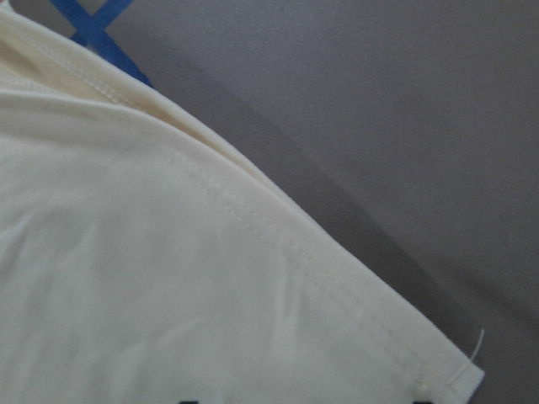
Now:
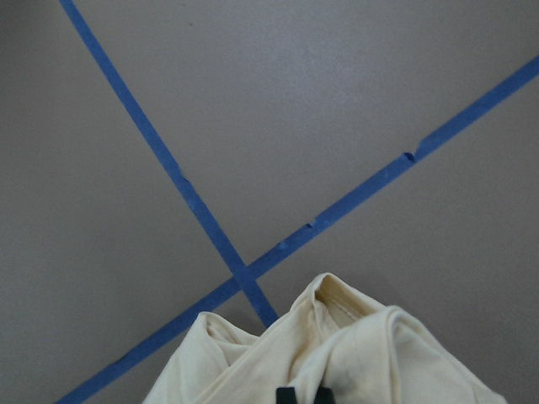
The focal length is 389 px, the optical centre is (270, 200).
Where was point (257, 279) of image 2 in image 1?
[104, 27]
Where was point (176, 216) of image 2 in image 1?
out of view
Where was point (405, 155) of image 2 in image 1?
out of view
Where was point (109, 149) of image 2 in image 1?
out of view
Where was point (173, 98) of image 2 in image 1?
out of view
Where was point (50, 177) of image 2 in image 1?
out of view
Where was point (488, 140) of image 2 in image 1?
out of view
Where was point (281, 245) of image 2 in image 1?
out of view
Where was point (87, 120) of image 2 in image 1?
out of view
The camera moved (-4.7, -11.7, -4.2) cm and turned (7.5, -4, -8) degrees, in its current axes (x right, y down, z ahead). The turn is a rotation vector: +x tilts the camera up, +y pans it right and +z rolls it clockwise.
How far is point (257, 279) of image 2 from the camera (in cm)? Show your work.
Match in image 1: (104, 27)
Lens distortion: small
With the camera's turn undone = (104, 27) rotated by (-7.5, 4, 8) degrees = (163, 70)
Disparity in y = 70 - 279 = -209 px
Pixels from centre = 70 - 200 = -130 px
Depth = (focal length × move down - pixels from centre × move ahead) / disparity = (389 × (-11.7) - (-130) × (-4.2)) / (-209) = (-4551.3 - 546) / (-209) = -5097.3 / (-209) = 24.4 cm
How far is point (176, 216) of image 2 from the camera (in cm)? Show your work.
Match in image 1: out of view, so can't triangulate
Depth ≈ 26.6 cm
